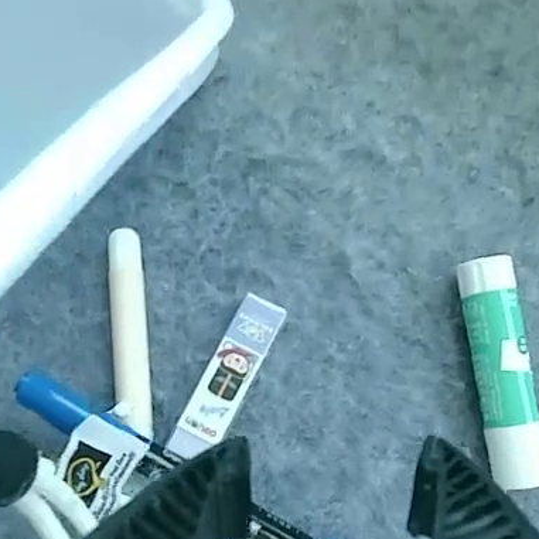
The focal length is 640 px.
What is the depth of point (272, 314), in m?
0.220
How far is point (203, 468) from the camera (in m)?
0.118
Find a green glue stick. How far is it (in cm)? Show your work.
Position in the image: (500, 372)
Edges: (482, 258), (524, 489)
Size in pixels = √((524 − 482)² + (489 − 258)²) = 235 px
True size ≈ 8.1 cm
Distance from the camera = focal length × true size / size in pixels = 640 × 8.1 / 235 = 22.1 cm
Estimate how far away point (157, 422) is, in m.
0.228
